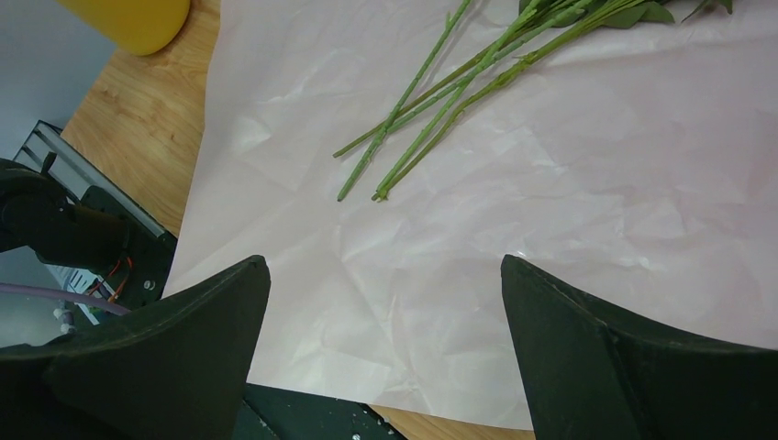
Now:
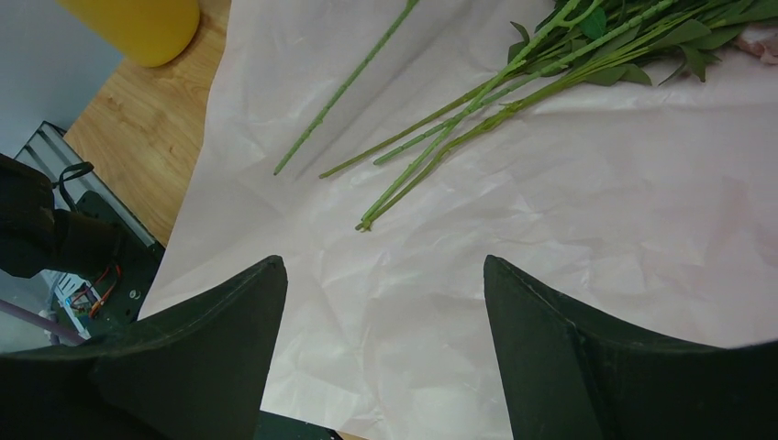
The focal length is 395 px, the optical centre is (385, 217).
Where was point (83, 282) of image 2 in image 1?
[95, 278]
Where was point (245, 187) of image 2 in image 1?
[253, 168]
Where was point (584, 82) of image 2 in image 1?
[602, 26]
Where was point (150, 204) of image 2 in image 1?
[157, 195]
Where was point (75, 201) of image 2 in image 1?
[79, 197]
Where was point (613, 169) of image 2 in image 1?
[639, 114]
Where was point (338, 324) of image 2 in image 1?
[362, 297]
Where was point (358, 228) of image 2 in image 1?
[374, 199]
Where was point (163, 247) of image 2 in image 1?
[174, 236]
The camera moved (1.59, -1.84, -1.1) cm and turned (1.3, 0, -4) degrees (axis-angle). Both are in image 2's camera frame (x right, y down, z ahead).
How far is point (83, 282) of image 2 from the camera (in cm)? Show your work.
Same point in image 1: (95, 278)
Lens distortion: small
Without the rotation = (95, 278) rotated by (-1.3, 0, 4) degrees = (90, 267)
Parallax in y = 267 - 282 = -15 px
Pixels from centre = 267 - 217 = 50 px
Depth = (focal length × move down - pixels from centre × move ahead) / parallax = (395 × (-1.84) - 50 × (-1.1)) / (-15) = (-726.8 - (-55)) / (-15) = -671.8 / (-15) = 44.8 cm
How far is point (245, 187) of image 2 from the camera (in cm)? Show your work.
Same point in image 1: (253, 168)
Lens distortion: small
Without the rotation = (253, 168) rotated by (-1.3, 0, 4) degrees = (257, 168)
Parallax in y = 168 - 187 = -19 px
Pixels from centre = 168 - 217 = -49 px
Depth = (focal length × move down - pixels from centre × move ahead) / parallax = (395 × (-1.84) - (-49) × (-1.1)) / (-19) = (-726.8 - 53.9) / (-19) = -780.7 / (-19) = 41.1 cm
